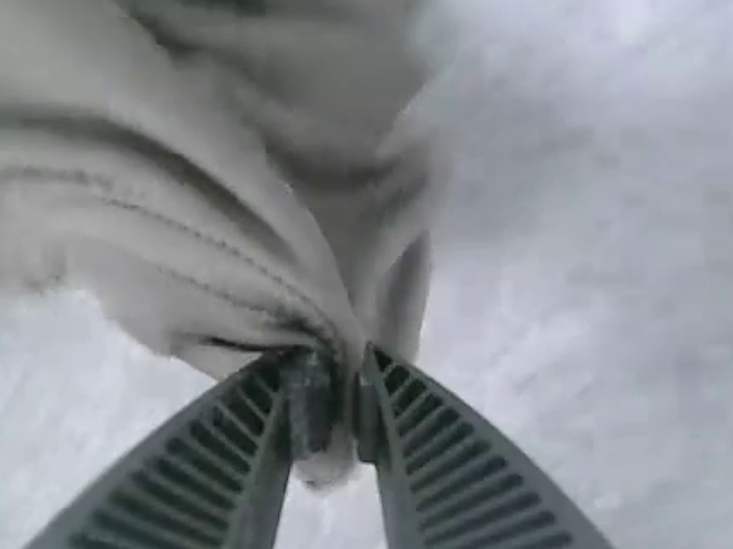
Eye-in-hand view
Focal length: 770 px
How far is the spot at pixel 367,87 located from the spot at pixel 619,316 (centimeters)? Reply in plain English. distance from the spot at pixel 367,87 to the spot at pixel 619,316 is roughly 12.1cm
How far is the spot at pixel 689,115 located from the spot at pixel 670,411 (centimeters)? Reply in plain English. distance from the spot at pixel 689,115 to the spot at pixel 670,411 is roughly 10.5cm
How far is the spot at pixel 692,263 located from the spot at pixel 345,60 (centimeters)? Reply in plain English. distance from the spot at pixel 692,263 to the spot at pixel 345,60 is roughly 14.1cm
What's the depth to the spot at pixel 619,316 (centimeters)? Reply in plain English. The camera is separated from the spot at pixel 619,316 by 27.2cm.
does the spot at pixel 689,382 exceed 20cm in distance from the camera yes
